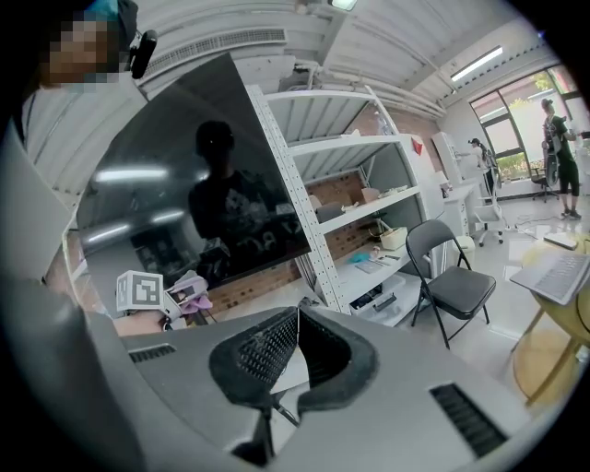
Say whether the purple cloth located at (204, 301) is located less than 170 millimetres from the camera that shot this.
Answer: no
Based on this photo, what's the distance between pixel (254, 302) and the TV located at (185, 185) (millimeters)? Use a full sentence.
Answer: A string stretched from pixel (254, 302) to the TV located at (185, 185) would measure 1122 millimetres.
how far is it the purple cloth located at (204, 301) to the white shelf rack located at (350, 185)
Measure in millimeters. Use a full sentence.
Answer: The real-world distance between the purple cloth located at (204, 301) and the white shelf rack located at (350, 185) is approximately 1640 millimetres.
